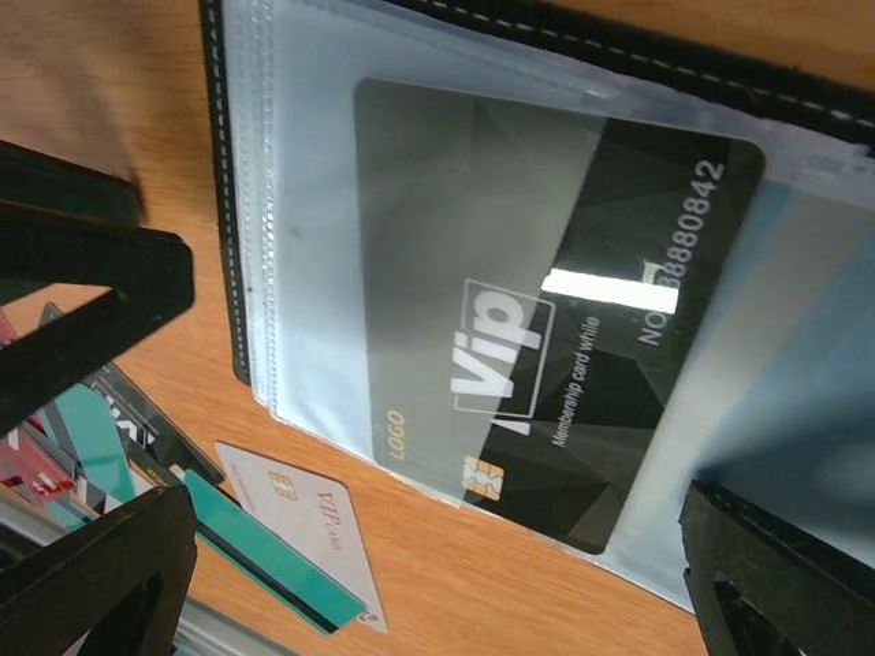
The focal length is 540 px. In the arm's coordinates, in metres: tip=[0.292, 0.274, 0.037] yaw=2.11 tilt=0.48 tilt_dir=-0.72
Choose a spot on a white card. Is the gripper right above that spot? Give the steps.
White card: pixel (305, 506)
Going straight down, the gripper lands at: (473, 452)
Offset right in the image ≈ -0.061 m
Offset up in the image ≈ -0.066 m
Image right, in the arm's axes = (cos(yaw), sin(yaw)) = (cos(2.11), sin(2.11)) = (-0.513, 0.858)
Image up, in the arm's axes = (-sin(yaw), cos(yaw)) = (-0.858, -0.513)
Move = offset right * image right + offset up * image up = -0.061 * (-0.513, 0.858) + (-0.066) * (-0.858, -0.513) = (0.088, -0.018) m
Goal = tip + move = (0.292, 0.274) + (0.088, -0.018) = (0.380, 0.256) m
Distance to move = sqrt(0.088^2 + (-0.018)^2) = 0.090 m
Lined up (within 0.02 m)? 0.090 >= 0.02, so no
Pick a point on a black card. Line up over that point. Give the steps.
Black card: pixel (544, 246)
Going straight down, the gripper lands at: (473, 452)
Offset right in the image ≈ 0.009 m
Offset up in the image ≈ 0.048 m
Image right, in the arm's axes = (cos(yaw), sin(yaw)) = (cos(2.11), sin(2.11)) = (-0.513, 0.858)
Image up, in the arm's axes = (-sin(yaw), cos(yaw)) = (-0.858, -0.513)
Move = offset right * image right + offset up * image up = 0.009 * (-0.513, 0.858) + 0.048 * (-0.858, -0.513) = (-0.046, -0.017) m
Goal = tip + move = (0.292, 0.274) + (-0.046, -0.017) = (0.246, 0.257) m
Distance to move = sqrt((-0.046)^2 + (-0.017)^2) = 0.049 m
Already lined up (within 0.02 m)? 0.049 >= 0.02, so no
